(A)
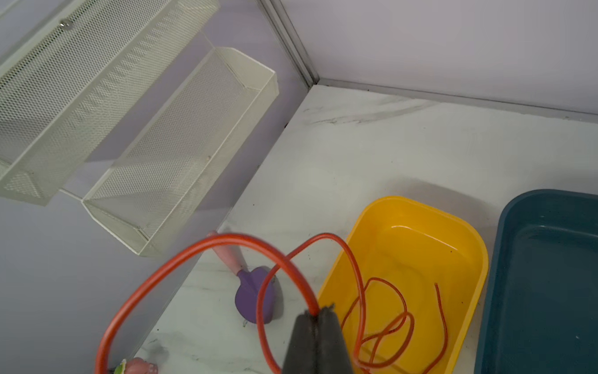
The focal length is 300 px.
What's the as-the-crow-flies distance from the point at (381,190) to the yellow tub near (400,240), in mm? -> Approximately 90 mm.
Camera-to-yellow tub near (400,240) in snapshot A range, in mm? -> 438 mm.
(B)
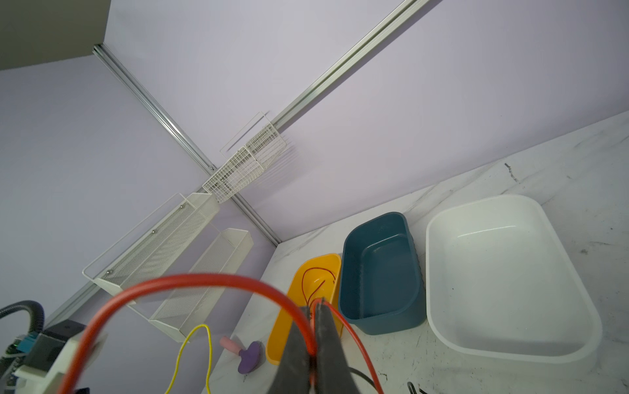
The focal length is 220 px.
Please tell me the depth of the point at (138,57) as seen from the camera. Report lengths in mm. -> Approximately 732 mm.
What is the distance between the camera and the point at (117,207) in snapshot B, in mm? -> I'd say 653 mm.
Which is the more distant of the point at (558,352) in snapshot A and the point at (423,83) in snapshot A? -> The point at (423,83) in snapshot A lies farther out.
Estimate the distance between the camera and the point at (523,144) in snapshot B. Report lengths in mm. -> 521 mm, roughly.
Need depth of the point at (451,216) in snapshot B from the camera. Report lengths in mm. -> Depth: 429 mm.
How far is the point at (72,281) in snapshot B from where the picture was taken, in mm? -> Maybe 544 mm.
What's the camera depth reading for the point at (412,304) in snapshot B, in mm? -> 343 mm from the camera.
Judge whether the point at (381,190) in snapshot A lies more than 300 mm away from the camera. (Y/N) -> Y.
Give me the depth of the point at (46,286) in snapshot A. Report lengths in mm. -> Roughly 499 mm.
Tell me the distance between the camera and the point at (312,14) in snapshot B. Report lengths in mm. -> It's 511 mm away.
